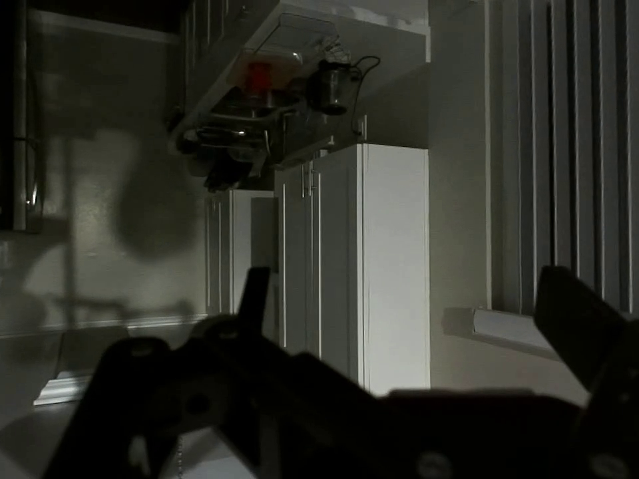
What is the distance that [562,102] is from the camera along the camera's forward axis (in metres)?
1.57

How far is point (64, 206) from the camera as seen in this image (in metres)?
3.95

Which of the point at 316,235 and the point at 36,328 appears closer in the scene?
the point at 316,235

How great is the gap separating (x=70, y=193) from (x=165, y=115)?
1.05m

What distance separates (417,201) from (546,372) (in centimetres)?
85.0

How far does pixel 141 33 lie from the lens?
14.133 feet

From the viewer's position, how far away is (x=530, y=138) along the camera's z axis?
1694 millimetres

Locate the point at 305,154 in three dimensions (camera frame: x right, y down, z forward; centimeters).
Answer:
(-9.4, -56.2, 320.4)

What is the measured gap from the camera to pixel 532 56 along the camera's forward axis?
1687 mm

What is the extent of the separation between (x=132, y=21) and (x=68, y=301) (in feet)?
7.89

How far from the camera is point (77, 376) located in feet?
8.17

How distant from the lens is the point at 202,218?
4.51 meters

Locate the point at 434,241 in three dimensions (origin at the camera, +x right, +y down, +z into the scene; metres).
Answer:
(0.490, 0.007, 2.076)

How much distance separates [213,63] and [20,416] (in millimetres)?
2034

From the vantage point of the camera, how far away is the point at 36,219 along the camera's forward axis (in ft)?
11.02

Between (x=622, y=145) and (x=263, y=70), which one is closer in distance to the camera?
(x=622, y=145)

